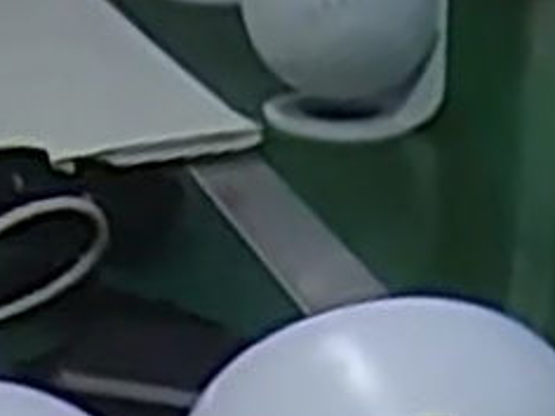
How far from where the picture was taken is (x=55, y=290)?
649 millimetres

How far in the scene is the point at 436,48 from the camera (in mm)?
969

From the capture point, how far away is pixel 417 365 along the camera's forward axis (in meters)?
0.39

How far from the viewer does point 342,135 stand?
1.01 m

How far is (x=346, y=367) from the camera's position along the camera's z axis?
39.4cm

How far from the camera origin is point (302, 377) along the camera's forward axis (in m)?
0.40

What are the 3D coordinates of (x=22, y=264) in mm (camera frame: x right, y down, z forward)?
(-89, 20, 628)

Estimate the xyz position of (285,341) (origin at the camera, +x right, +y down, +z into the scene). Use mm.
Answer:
(2, 31, 411)

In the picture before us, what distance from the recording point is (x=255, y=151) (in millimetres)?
933

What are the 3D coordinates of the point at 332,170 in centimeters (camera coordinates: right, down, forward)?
(3.0, -2.0, 96.1)

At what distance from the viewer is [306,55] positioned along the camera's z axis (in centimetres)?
95.4

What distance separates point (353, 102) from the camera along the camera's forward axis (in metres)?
0.99
